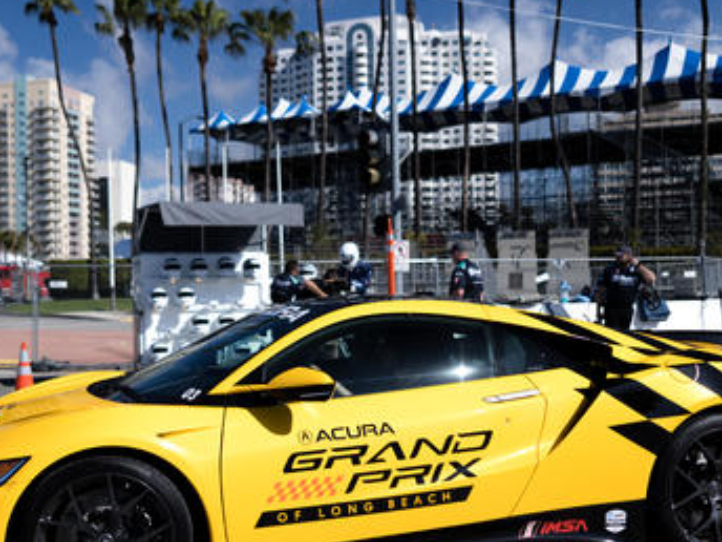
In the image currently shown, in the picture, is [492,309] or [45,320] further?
[45,320]

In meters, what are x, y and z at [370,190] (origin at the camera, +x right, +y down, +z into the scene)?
(0.15, -1.41, 16.72)

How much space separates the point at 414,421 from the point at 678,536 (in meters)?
1.44

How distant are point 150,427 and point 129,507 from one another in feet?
1.07

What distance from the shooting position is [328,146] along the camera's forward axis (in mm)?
70747

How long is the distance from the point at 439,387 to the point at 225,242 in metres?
10.8

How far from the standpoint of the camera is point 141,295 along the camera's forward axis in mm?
12837

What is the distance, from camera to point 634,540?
14.7ft

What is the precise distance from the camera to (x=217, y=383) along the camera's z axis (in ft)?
13.0

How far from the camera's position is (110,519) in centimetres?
366

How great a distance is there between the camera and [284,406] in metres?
3.92

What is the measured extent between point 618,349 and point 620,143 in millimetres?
54396

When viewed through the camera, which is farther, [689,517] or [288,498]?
[689,517]

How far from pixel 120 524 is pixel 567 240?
2451 cm

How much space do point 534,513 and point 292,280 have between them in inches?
335

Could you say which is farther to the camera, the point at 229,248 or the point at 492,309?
the point at 229,248

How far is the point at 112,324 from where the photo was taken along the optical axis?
28544 mm

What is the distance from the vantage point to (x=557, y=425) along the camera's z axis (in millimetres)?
4333

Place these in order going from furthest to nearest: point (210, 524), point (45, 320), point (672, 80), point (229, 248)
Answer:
point (672, 80) → point (45, 320) → point (229, 248) → point (210, 524)

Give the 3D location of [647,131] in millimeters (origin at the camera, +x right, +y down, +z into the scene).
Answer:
(16832, -8235, 58660)

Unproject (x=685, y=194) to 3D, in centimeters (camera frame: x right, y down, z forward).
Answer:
(1795, -423, 5536)

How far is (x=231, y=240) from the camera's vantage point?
1465cm

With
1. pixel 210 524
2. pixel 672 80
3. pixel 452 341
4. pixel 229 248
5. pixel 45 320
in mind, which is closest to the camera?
pixel 210 524
